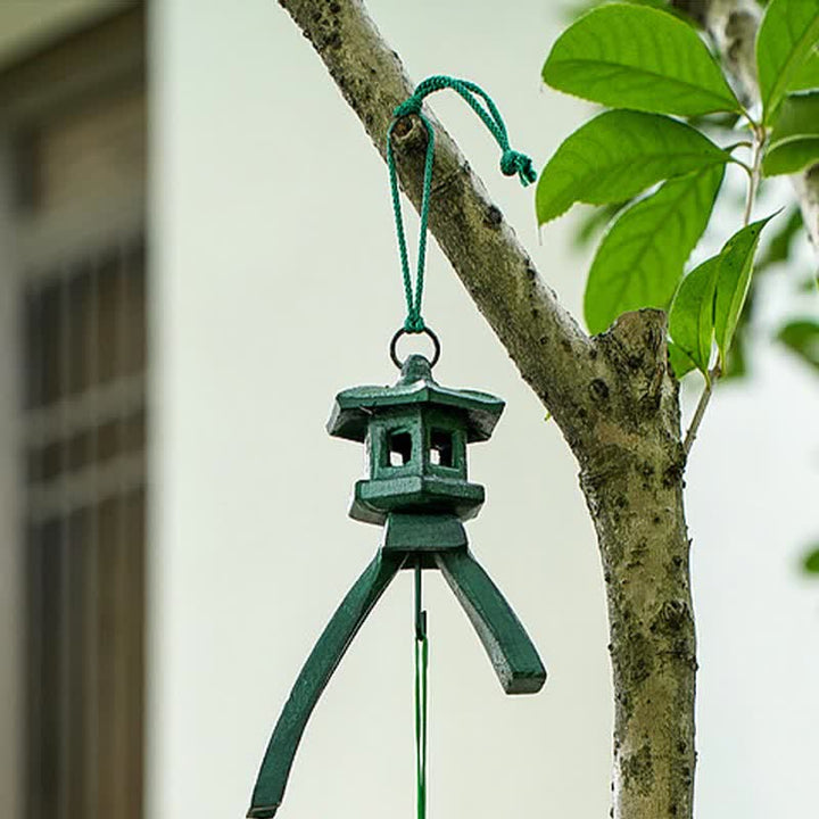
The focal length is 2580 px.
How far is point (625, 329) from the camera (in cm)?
86.1
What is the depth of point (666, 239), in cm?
102.8
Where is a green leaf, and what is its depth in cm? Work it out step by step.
Location: (620, 160)
Edge pixels: (538, 185), (702, 135)
Size in pixels = √((702 − 538)² + (185 − 135)²) = 171 px
Real size ≈ 6.6 cm
Depth = focal length × real size / size in pixels = 2580 × 6.6 / 171 = 99.6 cm
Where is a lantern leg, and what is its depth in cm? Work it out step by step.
Location: (317, 681)
Edge pixels: (249, 816), (381, 552)
Size in pixels = √((381 − 249)² + (816 − 552)²) = 295 px
Real size ≈ 9.7 cm
Depth = focal length × real size / size in pixels = 2580 × 9.7 / 295 = 84.8 cm
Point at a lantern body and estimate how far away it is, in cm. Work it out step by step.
Location: (414, 444)
Edge pixels: (405, 362), (423, 512)
Size in pixels = √((423 − 405)² + (512 − 362)²) = 151 px
Real size ≈ 5.1 cm
Depth = focal length × real size / size in pixels = 2580 × 5.1 / 151 = 87.1 cm
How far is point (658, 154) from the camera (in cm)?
99.0
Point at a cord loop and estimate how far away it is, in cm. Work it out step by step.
Location: (507, 170)
Edge pixels: (405, 331), (469, 83)
Size in pixels = √((469 − 405)² + (331 − 83)²) = 256 px
Real size ≈ 9.1 cm
Depth = focal length × real size / size in pixels = 2580 × 9.1 / 256 = 91.7 cm
